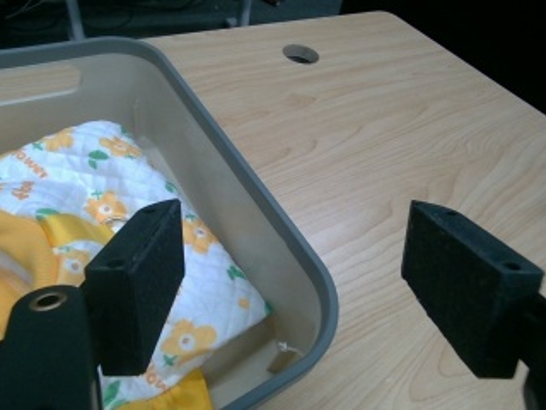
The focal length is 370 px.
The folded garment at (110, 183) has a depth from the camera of 25 centimetres.
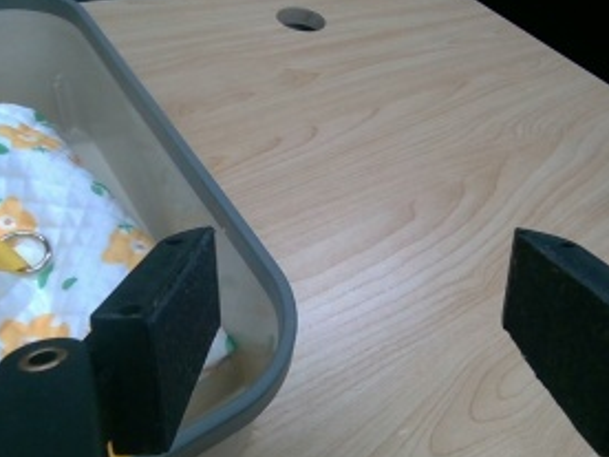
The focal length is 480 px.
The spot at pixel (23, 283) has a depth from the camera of 22 centimetres.
